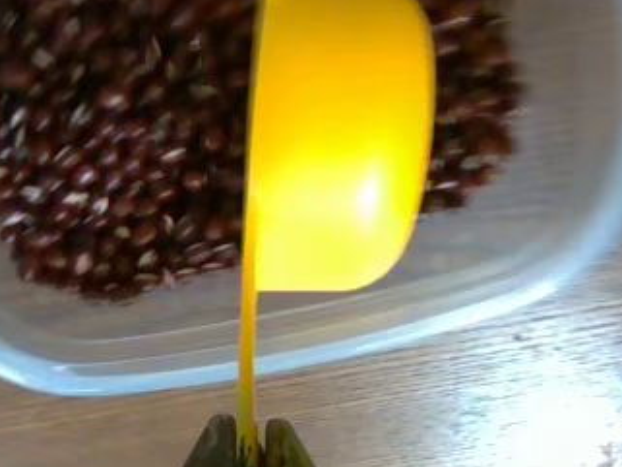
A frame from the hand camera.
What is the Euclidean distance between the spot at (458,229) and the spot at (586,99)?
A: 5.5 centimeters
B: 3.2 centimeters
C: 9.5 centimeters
A
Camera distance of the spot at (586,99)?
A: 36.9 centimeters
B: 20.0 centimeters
B
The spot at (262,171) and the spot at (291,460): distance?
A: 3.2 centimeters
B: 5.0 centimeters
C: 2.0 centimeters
B
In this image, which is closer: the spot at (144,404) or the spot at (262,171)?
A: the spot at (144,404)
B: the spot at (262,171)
B
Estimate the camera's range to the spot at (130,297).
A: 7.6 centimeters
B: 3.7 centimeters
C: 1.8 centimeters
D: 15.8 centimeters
D
